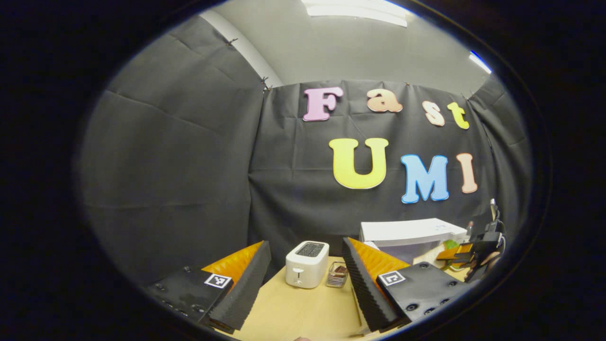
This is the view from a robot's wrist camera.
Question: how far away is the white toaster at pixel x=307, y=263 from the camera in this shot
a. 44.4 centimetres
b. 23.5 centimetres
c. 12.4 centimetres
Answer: a. 44.4 centimetres

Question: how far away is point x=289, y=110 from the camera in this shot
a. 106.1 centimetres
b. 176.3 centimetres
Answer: a. 106.1 centimetres

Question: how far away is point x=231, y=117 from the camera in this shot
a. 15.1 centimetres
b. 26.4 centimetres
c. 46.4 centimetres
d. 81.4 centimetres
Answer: d. 81.4 centimetres

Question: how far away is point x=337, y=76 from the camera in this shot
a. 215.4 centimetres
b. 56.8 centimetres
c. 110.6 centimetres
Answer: a. 215.4 centimetres

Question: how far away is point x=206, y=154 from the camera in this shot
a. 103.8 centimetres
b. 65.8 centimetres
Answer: b. 65.8 centimetres

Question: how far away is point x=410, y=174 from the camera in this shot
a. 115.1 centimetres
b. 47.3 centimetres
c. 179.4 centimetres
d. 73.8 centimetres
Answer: d. 73.8 centimetres

